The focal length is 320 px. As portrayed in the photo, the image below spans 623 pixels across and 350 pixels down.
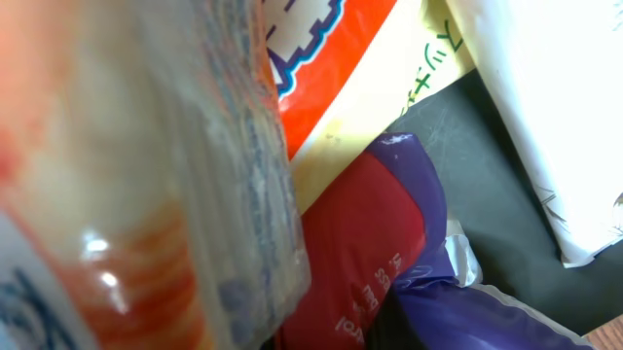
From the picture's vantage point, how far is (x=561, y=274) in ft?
0.401

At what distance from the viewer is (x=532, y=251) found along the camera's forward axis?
4.68 inches

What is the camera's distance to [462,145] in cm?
10.3

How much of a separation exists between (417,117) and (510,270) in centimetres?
7.4

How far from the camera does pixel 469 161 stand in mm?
106

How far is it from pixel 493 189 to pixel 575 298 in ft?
0.200

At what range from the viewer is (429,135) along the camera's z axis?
4.01 inches

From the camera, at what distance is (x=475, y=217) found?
0.371 feet

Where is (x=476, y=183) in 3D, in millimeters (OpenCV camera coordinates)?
(56, 2, 108)

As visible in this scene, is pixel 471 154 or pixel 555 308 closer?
pixel 471 154

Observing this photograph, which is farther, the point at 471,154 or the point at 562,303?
the point at 562,303

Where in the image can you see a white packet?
(545,116)

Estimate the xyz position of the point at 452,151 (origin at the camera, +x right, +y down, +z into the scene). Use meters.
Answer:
(0.046, -0.008, 0.104)

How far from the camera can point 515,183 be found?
109mm

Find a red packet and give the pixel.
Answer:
(370,254)

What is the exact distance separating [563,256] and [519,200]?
0.031m

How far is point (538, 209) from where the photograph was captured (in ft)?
0.369

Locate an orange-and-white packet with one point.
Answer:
(116, 194)
